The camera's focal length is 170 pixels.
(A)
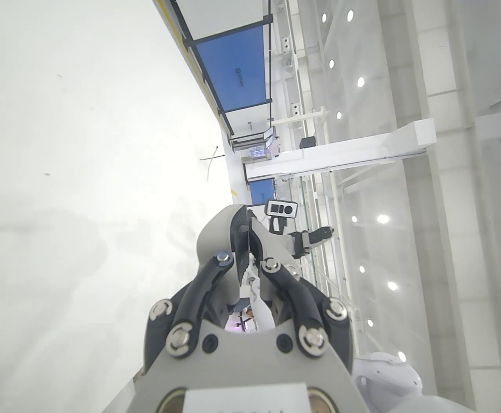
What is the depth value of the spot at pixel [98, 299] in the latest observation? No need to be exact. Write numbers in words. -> sixteen centimetres
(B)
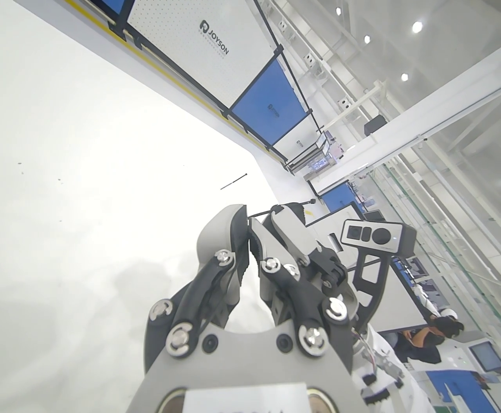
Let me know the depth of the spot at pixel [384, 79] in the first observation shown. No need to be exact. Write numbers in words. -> three hundred nine centimetres
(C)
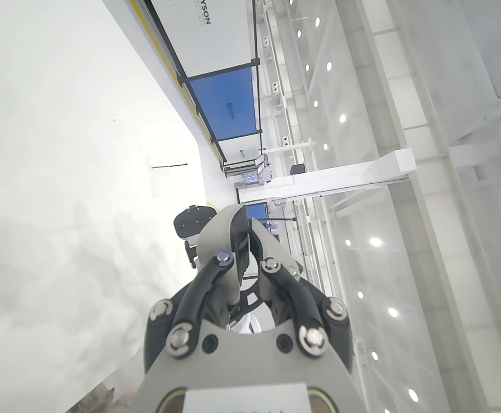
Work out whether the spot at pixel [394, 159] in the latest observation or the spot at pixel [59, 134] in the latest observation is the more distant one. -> the spot at pixel [394, 159] in the latest observation
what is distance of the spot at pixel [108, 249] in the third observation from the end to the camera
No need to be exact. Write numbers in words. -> seventeen centimetres
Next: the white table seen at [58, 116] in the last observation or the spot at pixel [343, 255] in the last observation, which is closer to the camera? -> the white table seen at [58, 116] in the last observation
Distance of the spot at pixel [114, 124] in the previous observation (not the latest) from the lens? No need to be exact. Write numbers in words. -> twenty-six centimetres
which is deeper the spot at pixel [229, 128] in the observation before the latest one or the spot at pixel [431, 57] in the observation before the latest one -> the spot at pixel [431, 57] in the observation before the latest one
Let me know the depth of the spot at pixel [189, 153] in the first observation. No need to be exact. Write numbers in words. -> forty centimetres
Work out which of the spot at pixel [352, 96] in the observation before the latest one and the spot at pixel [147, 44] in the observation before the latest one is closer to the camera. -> the spot at pixel [147, 44] in the observation before the latest one
